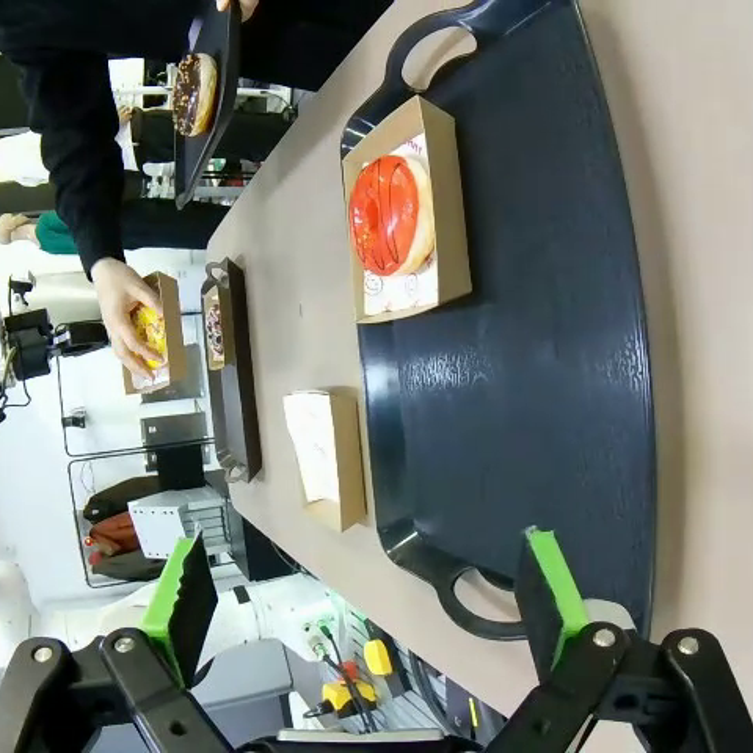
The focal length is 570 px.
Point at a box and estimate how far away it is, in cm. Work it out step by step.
Pixel: (323, 427)
Endpoints: (319, 391), (332, 529)
Apparent size = sqrt((332 - 319)^2 + (529 - 391)^2) = 139 px
True size ≈ 15.1 cm
Depth = focal length * true size / apparent size = 570 * 15.1 / 139 = 61.9 cm
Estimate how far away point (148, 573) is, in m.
3.982
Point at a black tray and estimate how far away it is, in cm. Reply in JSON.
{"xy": [512, 407], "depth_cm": 34.6}
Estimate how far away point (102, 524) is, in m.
3.818
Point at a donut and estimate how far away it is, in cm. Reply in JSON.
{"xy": [389, 200], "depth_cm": 39.4}
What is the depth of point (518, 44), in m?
0.295
